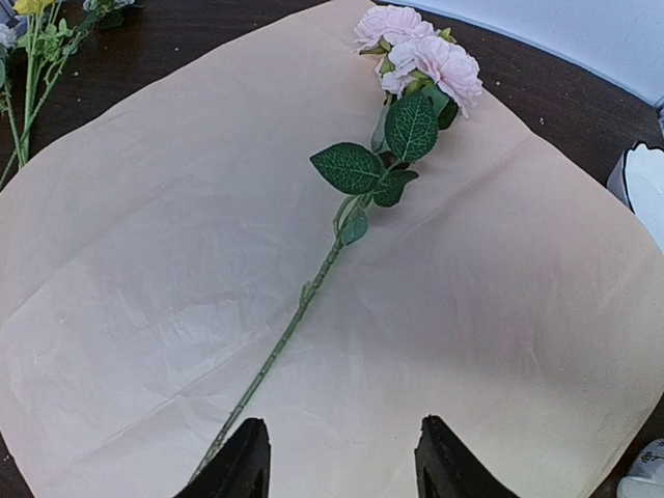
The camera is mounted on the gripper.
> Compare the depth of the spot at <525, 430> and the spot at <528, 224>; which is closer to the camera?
spot at <525, 430>
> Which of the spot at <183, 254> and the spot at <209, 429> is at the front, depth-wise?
spot at <209, 429>
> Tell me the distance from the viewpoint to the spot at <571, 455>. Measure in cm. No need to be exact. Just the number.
20
